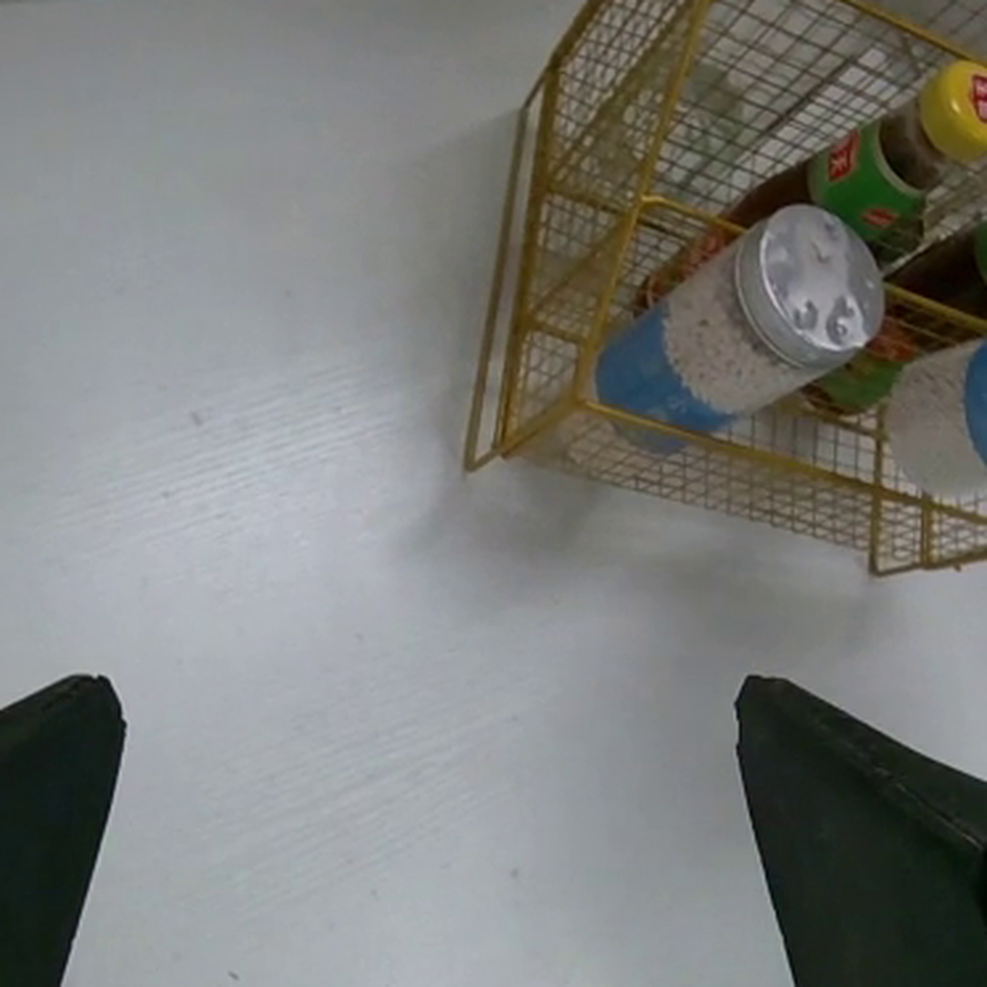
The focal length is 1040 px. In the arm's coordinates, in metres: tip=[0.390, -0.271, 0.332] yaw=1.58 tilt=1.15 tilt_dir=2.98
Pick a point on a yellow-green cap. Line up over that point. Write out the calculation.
Yellow-green cap: pixel (961, 104)
Going straight down, the gripper lands at: (193, 784)
Offset right in the picture ~ 0.214 m
Offset up in the picture ~ 0.216 m
Picture right, in the arm's axes = (cos(yaw), sin(yaw)) = (cos(1.58), sin(1.58)) = (-0.009, 1.000)
Picture up, in the arm's axes = (-sin(yaw), cos(yaw)) = (-1.000, -0.009)
Move = offset right * picture right + offset up * picture up = 0.214 * (-0.009, 1.000) + 0.216 * (-1.000, -0.009) = (-0.218, 0.212) m
New position = tip + move = (0.390, -0.271) + (-0.218, 0.212) = (0.172, -0.059) m
Distance to move = sqrt((-0.218)**2 + 0.212**2) = 0.304 m
Lined up already (within 0.02 m)? 0.304 >= 0.02, so no
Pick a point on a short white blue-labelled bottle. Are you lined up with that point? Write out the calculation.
Short white blue-labelled bottle: pixel (785, 307)
Going straight down, the gripper lands at: (193, 784)
Offset right in the picture ~ 0.165 m
Offset up in the picture ~ 0.151 m
Picture right, in the arm's axes = (cos(yaw), sin(yaw)) = (cos(1.58), sin(1.58)) = (-0.009, 1.000)
Picture up, in the arm's axes = (-sin(yaw), cos(yaw)) = (-1.000, -0.009)
Move = offset right * picture right + offset up * picture up = 0.165 * (-0.009, 1.000) + 0.151 * (-1.000, -0.009) = (-0.152, 0.164) m
New position = tip + move = (0.390, -0.271) + (-0.152, 0.164) = (0.238, -0.107) m
Distance to move = sqrt((-0.152)**2 + 0.164**2) = 0.224 m
Lined up (within 0.02 m)? 0.224 >= 0.02, so no
